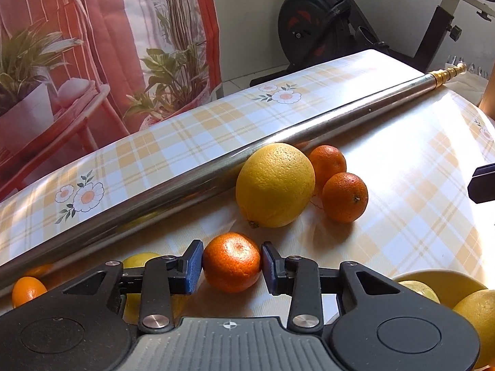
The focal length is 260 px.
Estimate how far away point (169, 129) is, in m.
0.30
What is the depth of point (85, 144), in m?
0.50
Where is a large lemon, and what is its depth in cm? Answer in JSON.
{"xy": [275, 186], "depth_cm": 16.1}
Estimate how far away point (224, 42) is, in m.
1.17
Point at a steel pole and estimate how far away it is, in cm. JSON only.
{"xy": [201, 167], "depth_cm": 20.2}
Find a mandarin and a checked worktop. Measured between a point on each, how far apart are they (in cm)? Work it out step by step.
Mandarin: pixel (233, 262), depth ≈ 13.3 cm
Checked worktop: pixel (405, 194), depth ≈ 19.6 cm
Difference across the image ≈ 16.5 cm
Depth difference = 19.6 − 13.3 = 6.3 cm
Total distance = √(difference across the image² + depth difference²) = √(16.5² + 6.3²) = 17.7 cm
